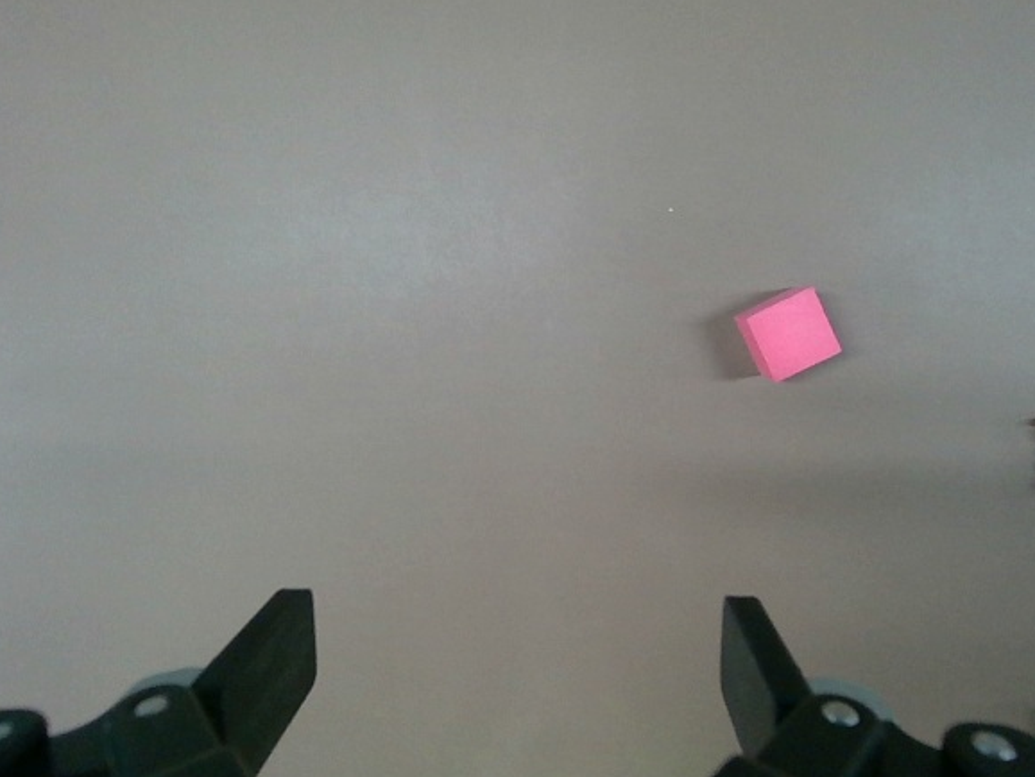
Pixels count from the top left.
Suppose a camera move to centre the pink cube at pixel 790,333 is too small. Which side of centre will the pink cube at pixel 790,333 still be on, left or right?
right
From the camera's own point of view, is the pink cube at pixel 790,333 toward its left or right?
right
